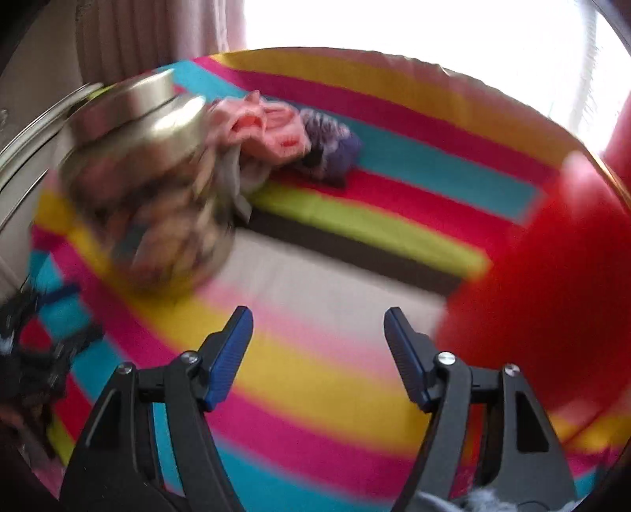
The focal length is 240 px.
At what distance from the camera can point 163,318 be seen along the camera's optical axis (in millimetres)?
185

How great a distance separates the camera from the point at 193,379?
6.6 cm

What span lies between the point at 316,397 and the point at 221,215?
0.180 metres

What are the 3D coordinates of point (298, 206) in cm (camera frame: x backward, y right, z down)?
(-27.7, -2.2, -5.5)

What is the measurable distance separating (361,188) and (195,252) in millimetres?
211

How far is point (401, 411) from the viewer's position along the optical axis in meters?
0.147

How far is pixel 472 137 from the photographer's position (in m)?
0.255

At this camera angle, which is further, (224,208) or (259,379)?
(224,208)

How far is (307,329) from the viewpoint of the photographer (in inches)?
7.60

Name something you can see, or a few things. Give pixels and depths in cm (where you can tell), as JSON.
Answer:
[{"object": "glass jar", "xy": [154, 204]}, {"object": "striped cloth-covered table", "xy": [315, 378], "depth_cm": 16.5}]

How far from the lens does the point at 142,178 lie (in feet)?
0.432

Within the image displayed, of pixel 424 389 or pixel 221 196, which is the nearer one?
pixel 424 389

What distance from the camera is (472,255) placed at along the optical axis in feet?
0.798

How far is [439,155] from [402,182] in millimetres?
69

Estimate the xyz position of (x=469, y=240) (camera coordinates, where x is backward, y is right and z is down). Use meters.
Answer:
(-0.256, 0.186, -0.016)

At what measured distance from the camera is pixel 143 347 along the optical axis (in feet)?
0.530

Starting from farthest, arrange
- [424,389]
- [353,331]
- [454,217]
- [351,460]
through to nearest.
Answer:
[454,217], [353,331], [351,460], [424,389]

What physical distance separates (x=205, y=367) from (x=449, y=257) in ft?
0.837
